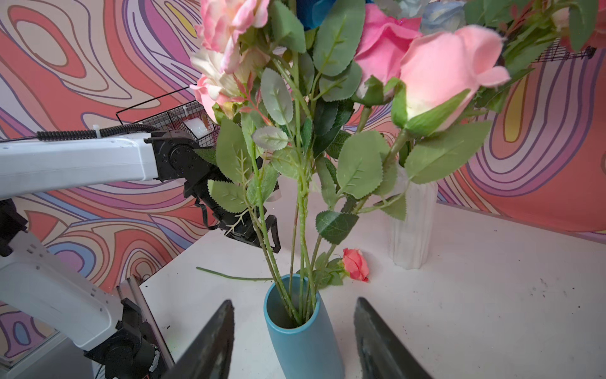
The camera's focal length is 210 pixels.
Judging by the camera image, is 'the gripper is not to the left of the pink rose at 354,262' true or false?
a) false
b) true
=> a)
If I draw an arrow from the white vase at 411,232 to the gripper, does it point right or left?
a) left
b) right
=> a)
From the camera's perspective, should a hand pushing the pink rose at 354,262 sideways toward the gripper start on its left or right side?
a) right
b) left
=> a)
